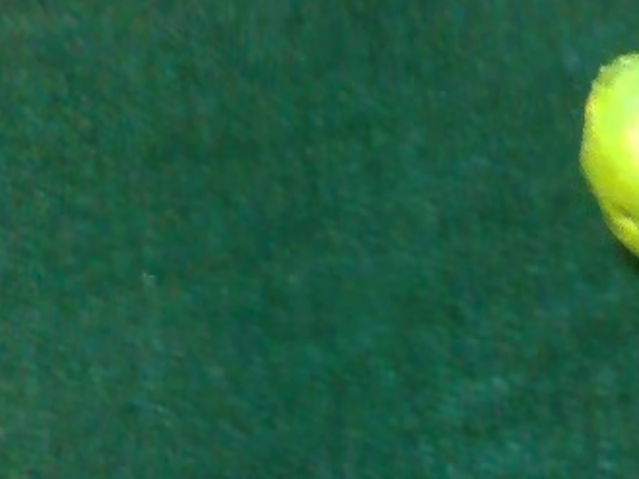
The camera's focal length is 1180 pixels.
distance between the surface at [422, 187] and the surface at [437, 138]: 2.0 centimetres
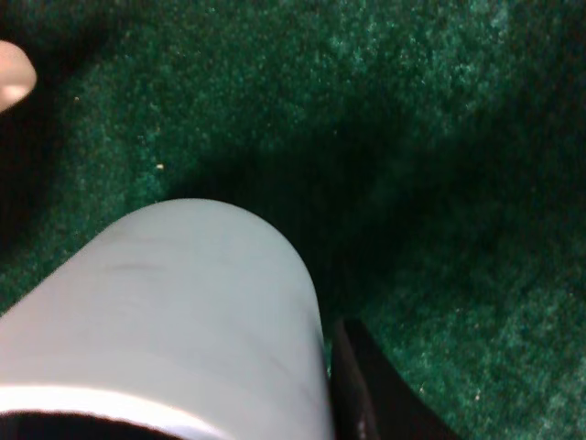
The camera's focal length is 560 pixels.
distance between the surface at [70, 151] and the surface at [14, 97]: 3.2 centimetres
